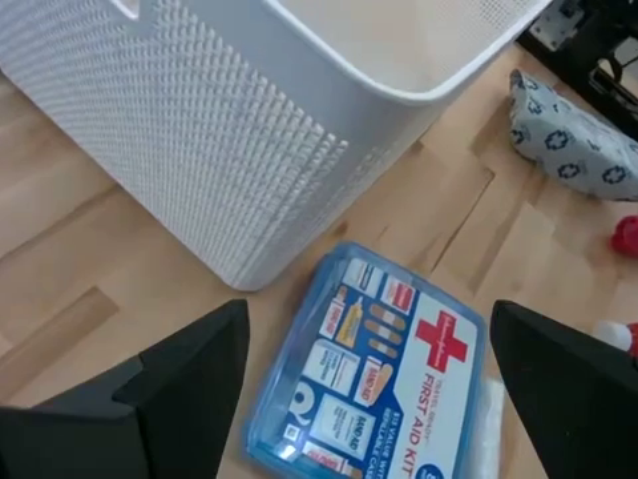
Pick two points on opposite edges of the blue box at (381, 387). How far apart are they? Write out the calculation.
True size ≈ 13.9 cm
Edge pixels: (284, 344), (472, 429)
Apparent size = √((472 - 284)² + (429 - 344)²) = 206 px
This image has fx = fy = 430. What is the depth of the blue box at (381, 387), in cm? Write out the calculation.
Distance from the camera = focal length · true size / apparent size = 430 · 13.9 / 206 = 29.0 cm
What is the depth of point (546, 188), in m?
0.528
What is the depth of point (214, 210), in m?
0.244
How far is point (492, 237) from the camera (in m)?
0.453
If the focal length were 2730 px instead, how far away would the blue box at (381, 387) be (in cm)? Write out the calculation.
Distance from the camera = focal length · true size / apparent size = 2730 · 13.9 / 206 = 184.2 cm
